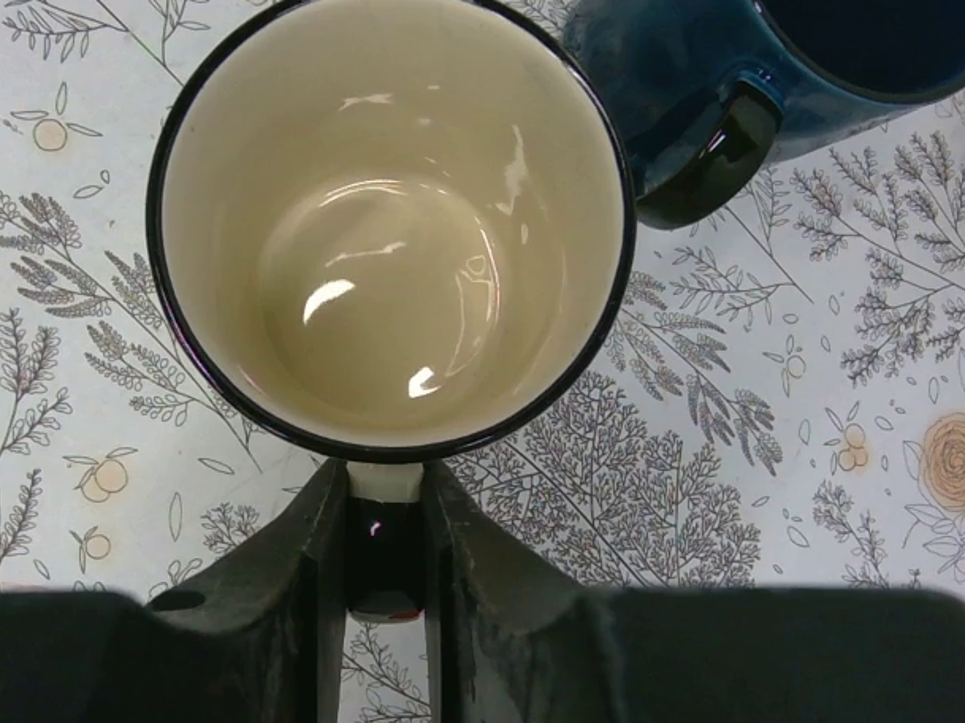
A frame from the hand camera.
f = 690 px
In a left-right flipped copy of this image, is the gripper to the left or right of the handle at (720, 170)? Right
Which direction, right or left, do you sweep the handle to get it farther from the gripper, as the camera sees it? Right
